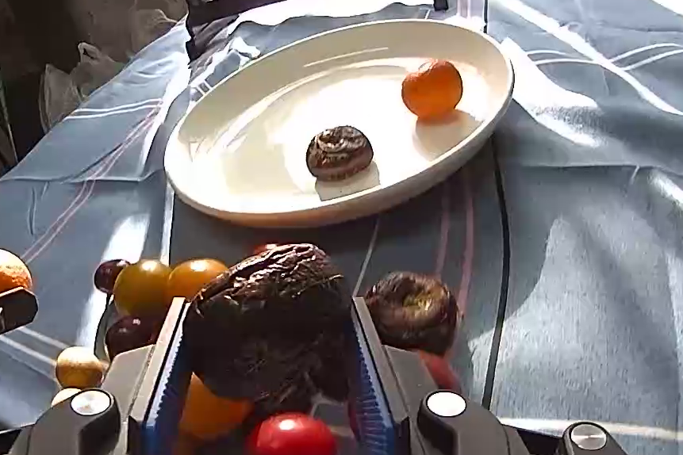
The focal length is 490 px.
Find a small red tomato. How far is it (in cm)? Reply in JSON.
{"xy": [291, 452], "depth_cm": 15.2}
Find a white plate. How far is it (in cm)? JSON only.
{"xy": [238, 151], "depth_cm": 37.4}
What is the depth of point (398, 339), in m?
0.183
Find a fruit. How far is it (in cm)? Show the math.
Position in the image: (432, 90)
Edges: (418, 68), (449, 113)
Size in pixels = √((449 - 418)² + (113 - 68)²) = 55 px
Real size ≈ 3.6 cm
Distance from the camera = focal length · real size / size in pixels = 490 · 3.6 / 55 = 32.1 cm
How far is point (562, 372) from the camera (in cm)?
15.4
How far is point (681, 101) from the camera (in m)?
0.238
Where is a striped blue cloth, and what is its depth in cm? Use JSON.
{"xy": [661, 166], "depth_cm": 20.7}
